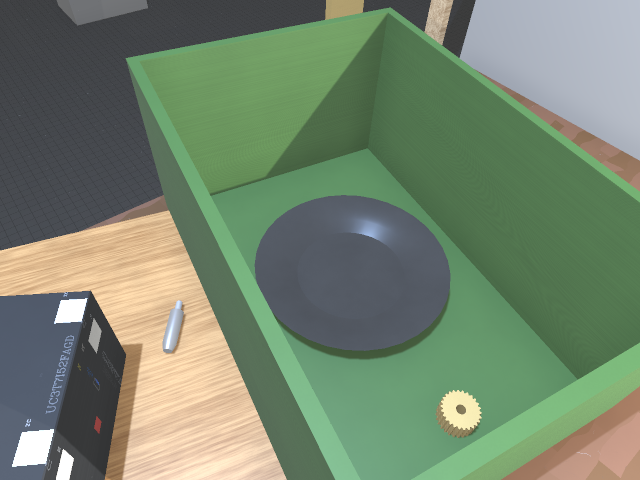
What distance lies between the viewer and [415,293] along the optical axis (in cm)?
44.1

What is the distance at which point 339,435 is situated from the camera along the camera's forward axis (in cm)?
36.2

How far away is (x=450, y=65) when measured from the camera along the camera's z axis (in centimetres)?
41.5

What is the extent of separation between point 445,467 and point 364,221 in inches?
12.81

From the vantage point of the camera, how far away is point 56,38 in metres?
2.60

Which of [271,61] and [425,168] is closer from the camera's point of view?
[271,61]

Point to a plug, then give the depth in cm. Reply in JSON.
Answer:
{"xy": [173, 328], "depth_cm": 40.6}

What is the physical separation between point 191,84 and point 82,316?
0.730 feet

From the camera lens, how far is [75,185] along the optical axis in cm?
185.3

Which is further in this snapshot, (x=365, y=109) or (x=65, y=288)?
(x=365, y=109)

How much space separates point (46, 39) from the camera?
8.491 feet

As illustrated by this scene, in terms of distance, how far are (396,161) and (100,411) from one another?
15.09 inches

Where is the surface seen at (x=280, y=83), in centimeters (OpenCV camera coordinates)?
(-3.9, -15.4, 46.7)

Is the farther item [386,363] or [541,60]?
[541,60]

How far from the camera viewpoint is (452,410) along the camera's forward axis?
1.185 ft

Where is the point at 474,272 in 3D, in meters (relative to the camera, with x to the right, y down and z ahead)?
(0.153, 0.032, 0.472)

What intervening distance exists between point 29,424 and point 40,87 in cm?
248.0

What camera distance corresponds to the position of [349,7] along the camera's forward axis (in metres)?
2.14
